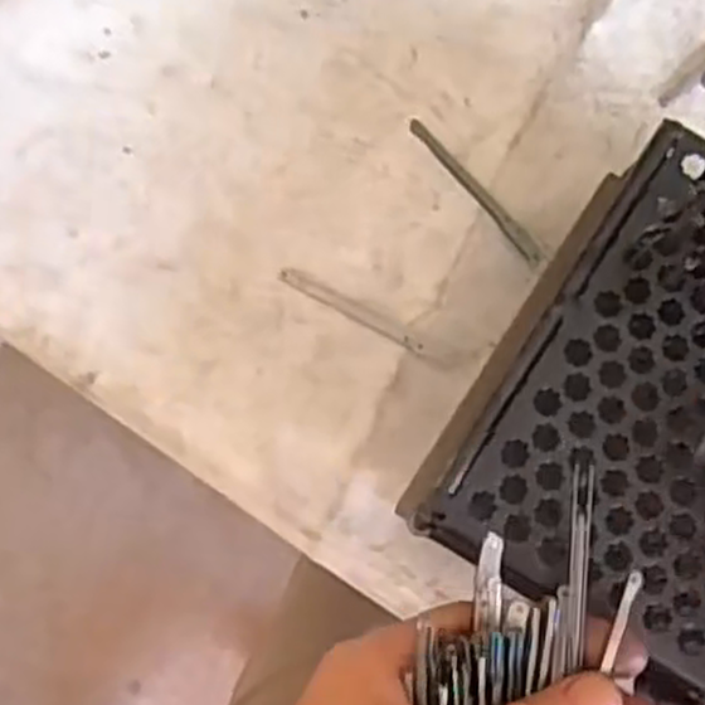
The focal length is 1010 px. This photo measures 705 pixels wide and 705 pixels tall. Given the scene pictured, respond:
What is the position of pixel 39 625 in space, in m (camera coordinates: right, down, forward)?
(-0.277, 0.245, 0.913)

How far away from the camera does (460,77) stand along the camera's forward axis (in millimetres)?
370

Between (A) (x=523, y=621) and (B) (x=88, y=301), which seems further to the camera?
(B) (x=88, y=301)

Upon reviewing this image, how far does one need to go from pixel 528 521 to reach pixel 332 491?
3.29 inches

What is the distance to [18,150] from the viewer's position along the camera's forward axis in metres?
0.363

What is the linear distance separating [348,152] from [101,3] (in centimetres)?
10.0

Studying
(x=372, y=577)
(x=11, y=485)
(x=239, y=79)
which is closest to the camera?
(x=372, y=577)

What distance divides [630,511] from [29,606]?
75.8cm

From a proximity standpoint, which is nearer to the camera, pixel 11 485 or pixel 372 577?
pixel 372 577

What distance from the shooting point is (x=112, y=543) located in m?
0.902

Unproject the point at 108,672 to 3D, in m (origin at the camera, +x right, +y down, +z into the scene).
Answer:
(-0.214, 0.284, 0.894)

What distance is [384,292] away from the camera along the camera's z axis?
0.354 meters

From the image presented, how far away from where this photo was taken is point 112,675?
2.931 ft

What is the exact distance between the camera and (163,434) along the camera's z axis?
34.7 centimetres

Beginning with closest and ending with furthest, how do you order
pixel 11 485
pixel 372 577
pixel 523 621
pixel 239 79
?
1. pixel 523 621
2. pixel 372 577
3. pixel 239 79
4. pixel 11 485

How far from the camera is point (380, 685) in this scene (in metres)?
0.245

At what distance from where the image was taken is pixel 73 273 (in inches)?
13.85

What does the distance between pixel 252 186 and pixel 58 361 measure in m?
0.089

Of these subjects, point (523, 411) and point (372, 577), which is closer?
point (523, 411)

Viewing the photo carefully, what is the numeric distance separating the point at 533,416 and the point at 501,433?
0.034ft

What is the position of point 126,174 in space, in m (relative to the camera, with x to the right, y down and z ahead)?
(-0.077, -0.060, 0.364)

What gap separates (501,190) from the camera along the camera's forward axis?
35.8 cm

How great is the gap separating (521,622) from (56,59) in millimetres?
251
